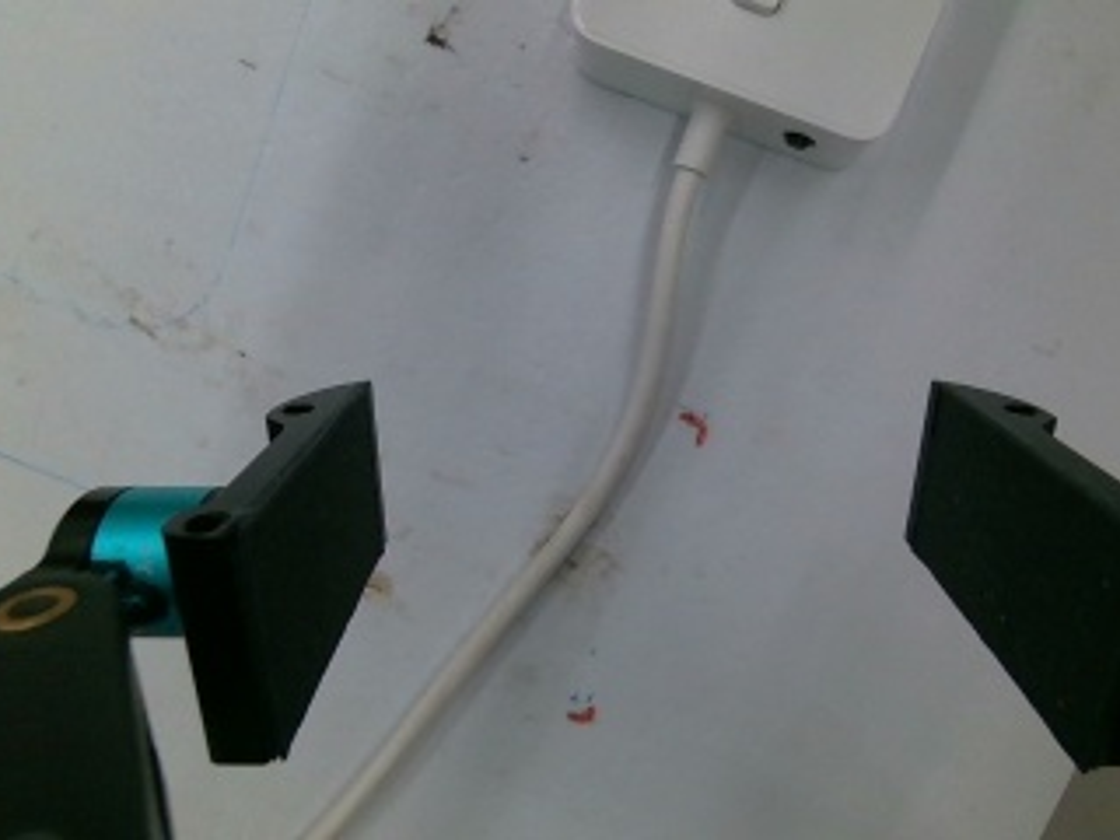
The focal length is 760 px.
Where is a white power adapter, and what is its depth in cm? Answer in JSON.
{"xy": [806, 64], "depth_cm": 18.6}
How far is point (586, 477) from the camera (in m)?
0.229
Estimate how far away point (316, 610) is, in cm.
8.5
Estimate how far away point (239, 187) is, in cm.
22.8
